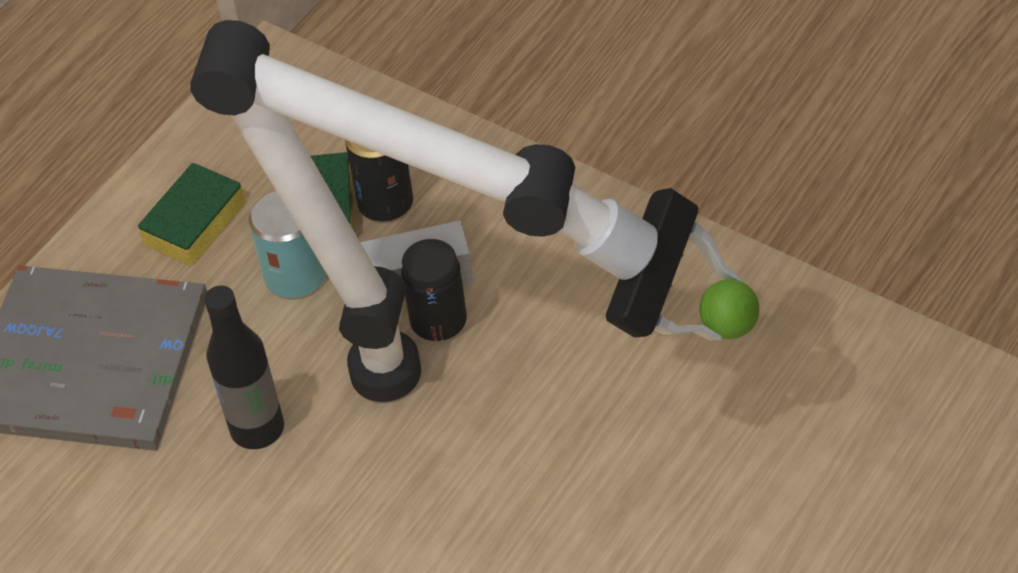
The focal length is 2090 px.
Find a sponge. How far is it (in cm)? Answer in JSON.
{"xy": [191, 214], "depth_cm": 240.3}
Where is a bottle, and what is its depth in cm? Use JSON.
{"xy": [241, 374], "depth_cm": 213.4}
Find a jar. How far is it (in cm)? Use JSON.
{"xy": [433, 290], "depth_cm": 223.8}
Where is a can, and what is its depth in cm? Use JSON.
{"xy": [283, 250], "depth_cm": 229.0}
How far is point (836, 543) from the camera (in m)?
2.124
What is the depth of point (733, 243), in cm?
237.0
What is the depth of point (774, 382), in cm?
225.0
